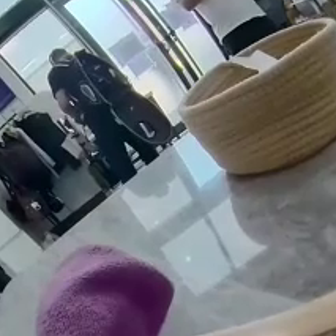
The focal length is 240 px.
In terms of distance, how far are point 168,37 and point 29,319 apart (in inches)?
147.40

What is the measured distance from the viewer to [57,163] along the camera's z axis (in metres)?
2.610

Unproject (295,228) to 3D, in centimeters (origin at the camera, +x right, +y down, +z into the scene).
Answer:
(9.7, 3.9, 17.9)

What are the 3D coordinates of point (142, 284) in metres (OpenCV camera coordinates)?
(-0.009, 0.055, 0.106)

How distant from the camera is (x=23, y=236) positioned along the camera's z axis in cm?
224.6

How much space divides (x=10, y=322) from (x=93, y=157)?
254.4 centimetres

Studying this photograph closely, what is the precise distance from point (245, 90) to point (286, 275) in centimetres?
14.7

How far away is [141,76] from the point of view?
3347 millimetres

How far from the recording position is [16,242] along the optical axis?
221.8 cm

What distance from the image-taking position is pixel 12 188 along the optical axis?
2.088m

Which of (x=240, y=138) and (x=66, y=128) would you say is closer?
(x=240, y=138)

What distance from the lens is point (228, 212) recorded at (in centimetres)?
24.0

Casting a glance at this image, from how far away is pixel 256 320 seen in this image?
0.126 metres

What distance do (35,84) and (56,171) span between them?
4.051 feet

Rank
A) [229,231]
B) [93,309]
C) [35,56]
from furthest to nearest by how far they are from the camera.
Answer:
1. [35,56]
2. [229,231]
3. [93,309]

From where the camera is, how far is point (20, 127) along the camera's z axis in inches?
93.32

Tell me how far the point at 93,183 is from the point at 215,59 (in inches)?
98.46

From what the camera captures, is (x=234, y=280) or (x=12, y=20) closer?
(x=234, y=280)

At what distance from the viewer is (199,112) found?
248 millimetres

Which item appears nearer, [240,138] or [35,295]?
[240,138]

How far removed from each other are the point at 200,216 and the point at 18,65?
3416 millimetres

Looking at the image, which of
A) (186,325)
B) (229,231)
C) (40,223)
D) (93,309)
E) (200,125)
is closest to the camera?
(93,309)

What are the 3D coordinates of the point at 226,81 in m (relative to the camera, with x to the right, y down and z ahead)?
(0.079, -0.114, 0.339)
